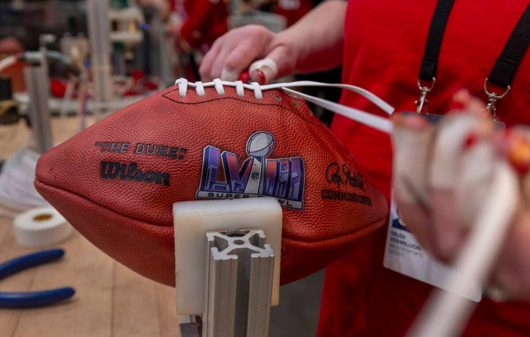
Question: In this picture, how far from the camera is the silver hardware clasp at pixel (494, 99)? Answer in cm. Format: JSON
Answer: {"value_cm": 55.8}

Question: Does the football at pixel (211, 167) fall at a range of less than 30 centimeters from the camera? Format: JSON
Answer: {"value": false}

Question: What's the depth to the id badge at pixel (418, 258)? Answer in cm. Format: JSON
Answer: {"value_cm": 61.4}

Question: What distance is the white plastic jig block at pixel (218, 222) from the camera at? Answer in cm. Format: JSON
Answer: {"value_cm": 49.5}

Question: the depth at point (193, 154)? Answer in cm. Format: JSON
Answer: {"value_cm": 51.6}

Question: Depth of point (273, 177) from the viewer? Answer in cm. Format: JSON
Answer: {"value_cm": 52.6}

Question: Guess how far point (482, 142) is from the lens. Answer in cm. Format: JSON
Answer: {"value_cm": 35.3}

